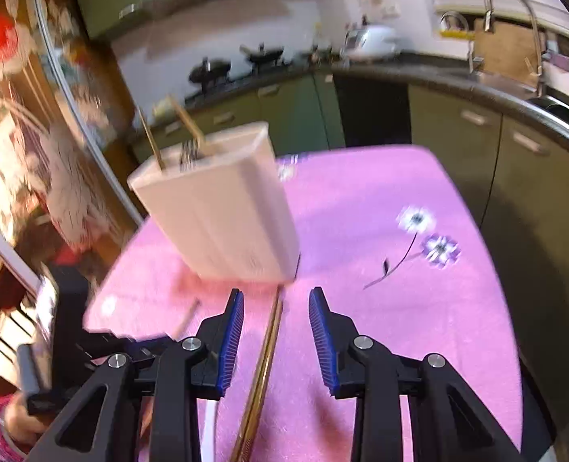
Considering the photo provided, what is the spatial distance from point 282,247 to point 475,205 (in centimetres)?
76.5

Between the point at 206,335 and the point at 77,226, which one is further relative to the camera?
the point at 77,226

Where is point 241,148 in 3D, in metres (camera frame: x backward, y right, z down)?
(-0.227, -0.041, -0.079)

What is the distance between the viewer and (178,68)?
5.041 ft

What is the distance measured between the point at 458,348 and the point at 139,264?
1.522 feet

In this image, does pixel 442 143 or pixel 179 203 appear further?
pixel 442 143

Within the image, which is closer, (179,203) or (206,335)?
(206,335)

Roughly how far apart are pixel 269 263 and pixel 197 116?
1.440m

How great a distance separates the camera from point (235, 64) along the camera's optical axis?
1.655 m

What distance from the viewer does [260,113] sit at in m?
1.481

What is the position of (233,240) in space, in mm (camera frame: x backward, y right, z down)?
(-238, -50, 9)

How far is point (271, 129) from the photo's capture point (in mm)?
1572

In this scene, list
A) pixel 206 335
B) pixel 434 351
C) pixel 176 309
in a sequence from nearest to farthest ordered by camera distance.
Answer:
pixel 206 335, pixel 434 351, pixel 176 309

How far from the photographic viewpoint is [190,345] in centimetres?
7.5

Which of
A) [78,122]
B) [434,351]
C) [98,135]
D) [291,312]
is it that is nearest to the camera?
[434,351]

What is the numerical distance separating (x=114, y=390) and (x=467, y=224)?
361 millimetres

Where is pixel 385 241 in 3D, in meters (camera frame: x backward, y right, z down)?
(-0.283, 0.122, 0.013)

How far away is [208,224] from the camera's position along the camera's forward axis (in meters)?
0.227

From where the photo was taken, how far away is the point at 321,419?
15.9cm

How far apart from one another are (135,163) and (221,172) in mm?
1626

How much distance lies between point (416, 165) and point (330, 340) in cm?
40.0

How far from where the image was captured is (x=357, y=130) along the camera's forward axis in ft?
4.150

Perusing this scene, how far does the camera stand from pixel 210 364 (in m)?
0.071
